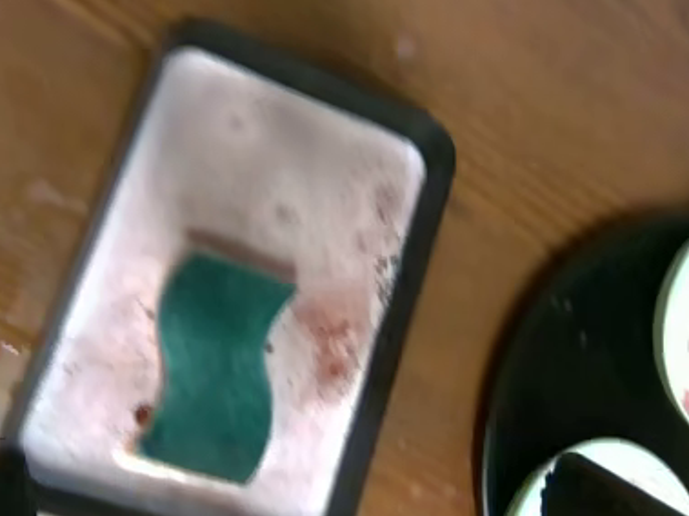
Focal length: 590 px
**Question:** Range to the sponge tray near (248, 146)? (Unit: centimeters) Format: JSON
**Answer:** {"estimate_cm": 34.6}

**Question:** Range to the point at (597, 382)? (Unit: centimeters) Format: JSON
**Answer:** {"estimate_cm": 42.0}

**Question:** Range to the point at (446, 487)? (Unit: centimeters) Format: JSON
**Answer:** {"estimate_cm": 38.0}

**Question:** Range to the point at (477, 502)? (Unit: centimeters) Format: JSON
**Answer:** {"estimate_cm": 38.6}

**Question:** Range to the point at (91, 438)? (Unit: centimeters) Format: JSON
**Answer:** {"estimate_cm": 30.0}

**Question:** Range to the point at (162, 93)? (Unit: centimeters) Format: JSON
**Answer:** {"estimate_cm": 33.0}

